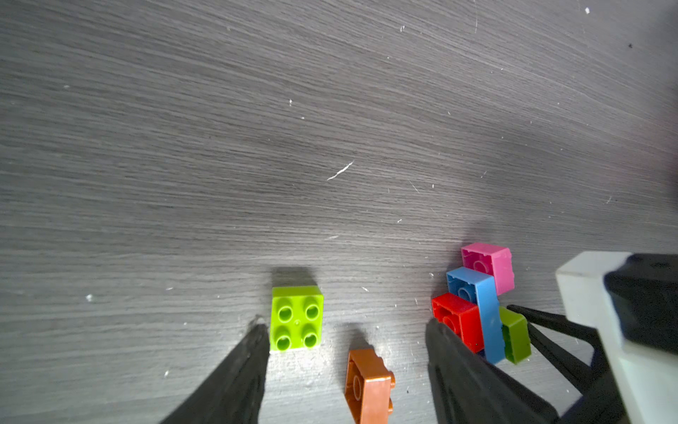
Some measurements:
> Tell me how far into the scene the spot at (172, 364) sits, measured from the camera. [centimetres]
14.0 cm.
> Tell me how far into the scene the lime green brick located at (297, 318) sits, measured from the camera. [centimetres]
14.0 cm.
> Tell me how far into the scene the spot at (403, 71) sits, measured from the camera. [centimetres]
19.5 cm.
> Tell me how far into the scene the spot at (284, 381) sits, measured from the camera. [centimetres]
16.0 cm.
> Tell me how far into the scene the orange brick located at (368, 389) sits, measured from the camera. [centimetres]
14.4 cm.
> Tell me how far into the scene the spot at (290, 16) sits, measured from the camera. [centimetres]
16.6 cm.
